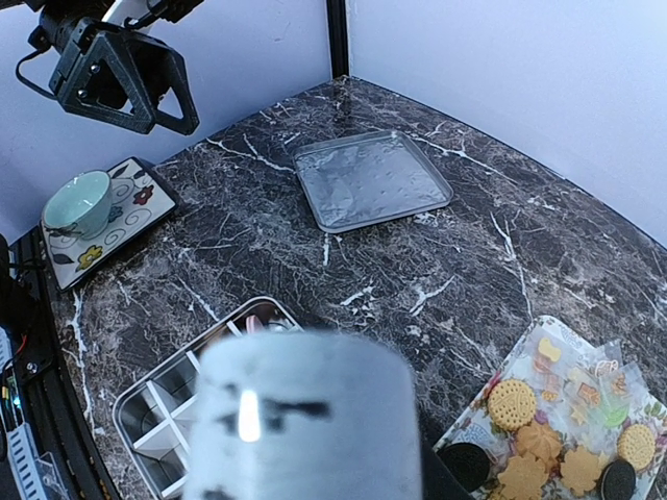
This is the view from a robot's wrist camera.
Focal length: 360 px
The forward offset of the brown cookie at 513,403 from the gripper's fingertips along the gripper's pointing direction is 12.1 cm.
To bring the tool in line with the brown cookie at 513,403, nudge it right.
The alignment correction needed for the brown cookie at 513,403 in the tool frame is 16.7 cm to the right and 15.0 cm down.
